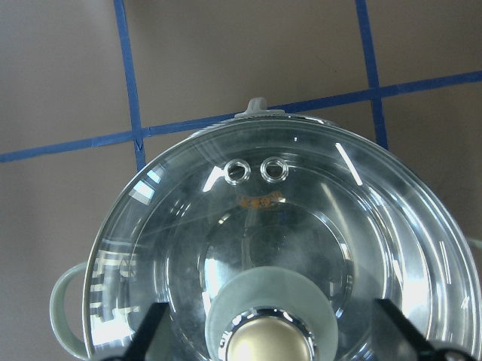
Is the tool tip left of the lid? Write 1 for yes and 0 for no.
Answer:
1
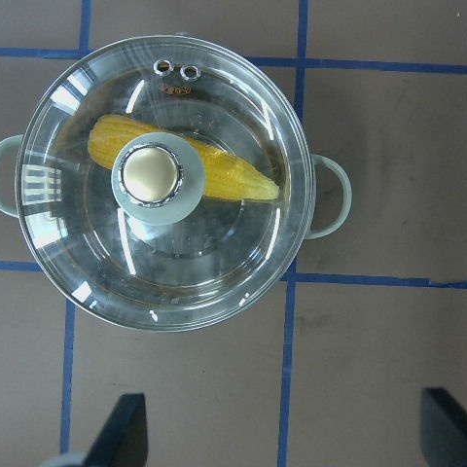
Is the tool tip left of the lid? Write 1 for yes and 0 for no.
Answer:
0
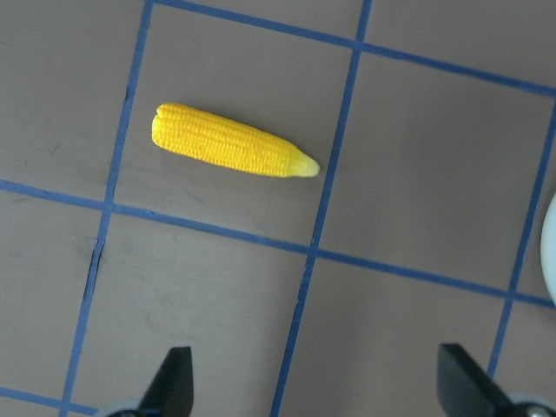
Is the tool tip left of the corn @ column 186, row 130? Write 1 for yes and 0 for no.
Answer:
0
